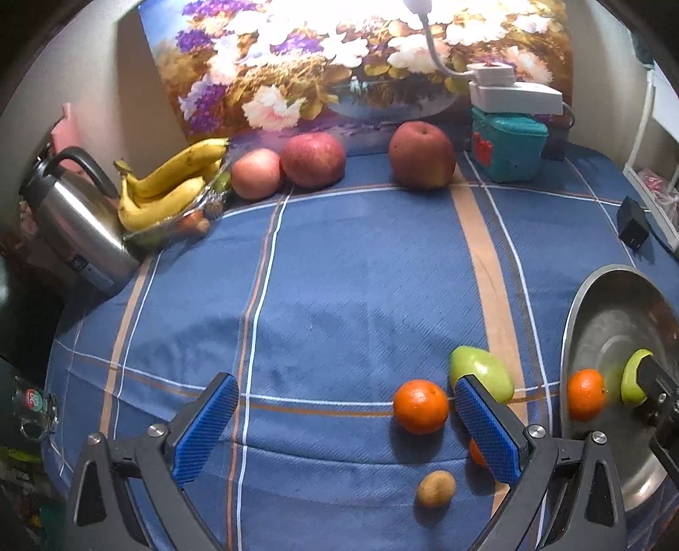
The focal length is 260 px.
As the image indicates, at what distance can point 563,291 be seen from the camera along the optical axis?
17.4 centimetres

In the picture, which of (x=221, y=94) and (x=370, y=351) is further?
(x=221, y=94)

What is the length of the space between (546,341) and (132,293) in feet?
1.627

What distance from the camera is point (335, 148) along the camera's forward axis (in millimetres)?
264

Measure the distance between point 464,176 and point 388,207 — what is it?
0.369 ft

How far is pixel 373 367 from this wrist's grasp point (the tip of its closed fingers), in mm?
61

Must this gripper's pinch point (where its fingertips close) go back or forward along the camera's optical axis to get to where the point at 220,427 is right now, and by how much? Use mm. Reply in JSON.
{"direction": "back", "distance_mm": 43}

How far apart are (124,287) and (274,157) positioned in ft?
1.012

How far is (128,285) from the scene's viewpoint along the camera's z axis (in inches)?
12.12

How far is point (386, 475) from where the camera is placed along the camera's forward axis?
0.482 feet

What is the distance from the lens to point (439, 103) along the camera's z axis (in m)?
0.247

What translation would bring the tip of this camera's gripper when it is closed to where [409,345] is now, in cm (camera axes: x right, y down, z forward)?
(4.9, 0.0, 5.6)

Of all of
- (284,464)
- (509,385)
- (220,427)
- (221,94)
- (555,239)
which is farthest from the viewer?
(221,94)

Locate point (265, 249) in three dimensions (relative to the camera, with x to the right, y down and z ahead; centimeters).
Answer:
(-8.2, -5.2, 26.5)

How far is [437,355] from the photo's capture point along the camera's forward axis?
0.178 metres

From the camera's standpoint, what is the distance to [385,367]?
0.184 meters

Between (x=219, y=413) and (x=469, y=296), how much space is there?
18.8 centimetres

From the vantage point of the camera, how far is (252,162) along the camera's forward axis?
0.901 ft

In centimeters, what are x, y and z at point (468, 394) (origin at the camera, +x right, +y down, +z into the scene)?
(5.4, 4.1, 9.7)

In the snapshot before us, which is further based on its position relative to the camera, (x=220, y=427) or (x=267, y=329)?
(x=267, y=329)

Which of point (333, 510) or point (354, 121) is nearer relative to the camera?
point (333, 510)

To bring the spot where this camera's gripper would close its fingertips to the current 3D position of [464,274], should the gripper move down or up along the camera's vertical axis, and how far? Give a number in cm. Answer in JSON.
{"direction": "up", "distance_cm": 5.5}

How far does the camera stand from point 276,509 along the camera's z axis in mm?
144

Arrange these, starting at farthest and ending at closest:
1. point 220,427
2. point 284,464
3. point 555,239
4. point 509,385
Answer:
point 555,239, point 284,464, point 509,385, point 220,427

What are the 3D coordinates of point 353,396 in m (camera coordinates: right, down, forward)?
(0.007, 0.071, 0.178)

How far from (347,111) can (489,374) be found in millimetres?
328

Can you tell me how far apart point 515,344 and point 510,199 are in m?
0.170
